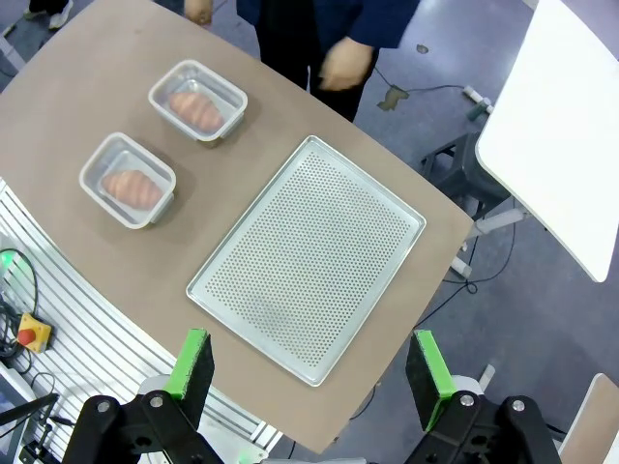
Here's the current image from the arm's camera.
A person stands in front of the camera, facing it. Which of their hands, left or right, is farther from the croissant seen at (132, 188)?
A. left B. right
A
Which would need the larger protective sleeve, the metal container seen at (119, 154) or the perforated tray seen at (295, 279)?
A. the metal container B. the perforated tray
B
